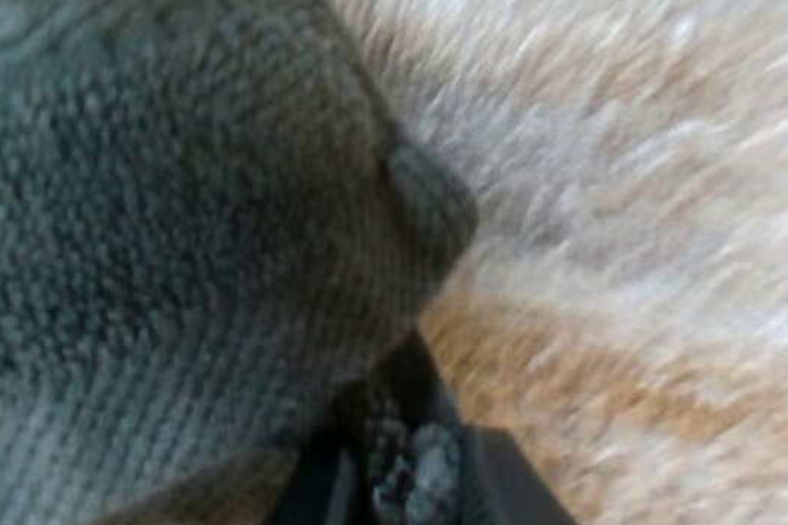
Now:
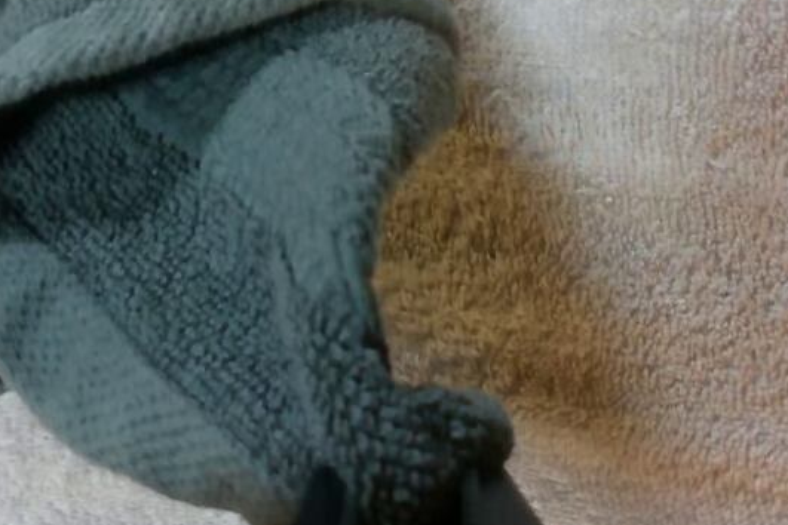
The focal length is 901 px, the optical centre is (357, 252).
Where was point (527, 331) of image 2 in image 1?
out of view
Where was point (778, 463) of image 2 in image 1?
out of view
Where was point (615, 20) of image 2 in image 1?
out of view
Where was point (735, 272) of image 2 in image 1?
out of view
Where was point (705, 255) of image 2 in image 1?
out of view
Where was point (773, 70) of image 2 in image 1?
out of view
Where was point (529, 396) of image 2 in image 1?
out of view
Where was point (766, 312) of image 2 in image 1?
out of view
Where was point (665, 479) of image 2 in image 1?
out of view
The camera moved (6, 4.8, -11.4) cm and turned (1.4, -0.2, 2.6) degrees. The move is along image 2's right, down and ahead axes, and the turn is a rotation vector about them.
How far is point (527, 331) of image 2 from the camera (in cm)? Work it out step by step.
In image 1: out of view, so can't triangulate
Depth ≈ 23.7 cm
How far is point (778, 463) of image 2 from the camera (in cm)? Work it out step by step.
In image 1: out of view, so can't triangulate
Depth ≈ 23.0 cm
